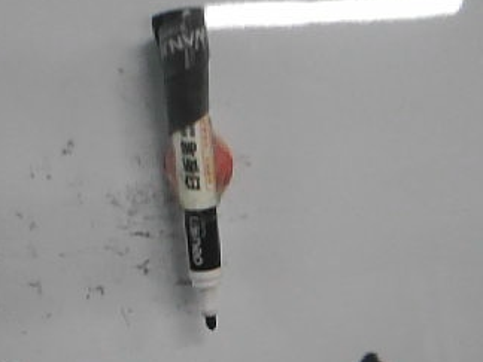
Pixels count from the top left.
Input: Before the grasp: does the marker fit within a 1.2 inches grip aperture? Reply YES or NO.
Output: YES.
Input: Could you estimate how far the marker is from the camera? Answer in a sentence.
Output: The depth is 11.0 inches.
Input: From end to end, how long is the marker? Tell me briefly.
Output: Around 4.5 inches, longest side.
